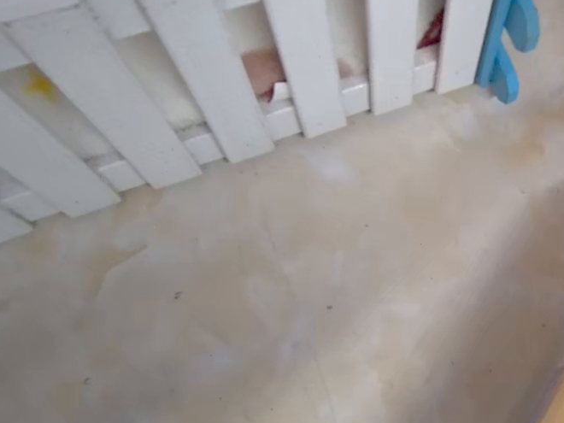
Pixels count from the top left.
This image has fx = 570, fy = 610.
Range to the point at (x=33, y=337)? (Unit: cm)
25.9 centimetres
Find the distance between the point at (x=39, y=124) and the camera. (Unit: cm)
21.5 centimetres
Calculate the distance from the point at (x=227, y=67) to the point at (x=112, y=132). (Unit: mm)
44 millimetres
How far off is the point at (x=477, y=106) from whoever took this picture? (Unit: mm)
266 millimetres
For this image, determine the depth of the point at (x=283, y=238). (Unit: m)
0.258 metres
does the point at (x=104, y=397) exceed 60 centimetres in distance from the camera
nope
